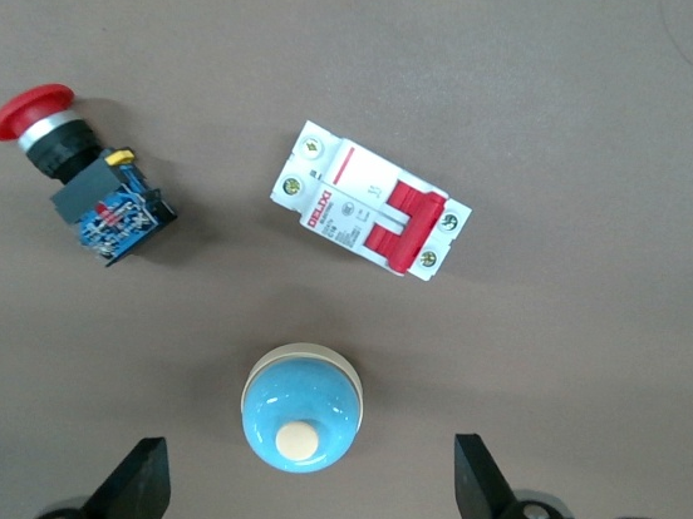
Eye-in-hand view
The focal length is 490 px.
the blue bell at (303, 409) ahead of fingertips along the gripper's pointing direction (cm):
6
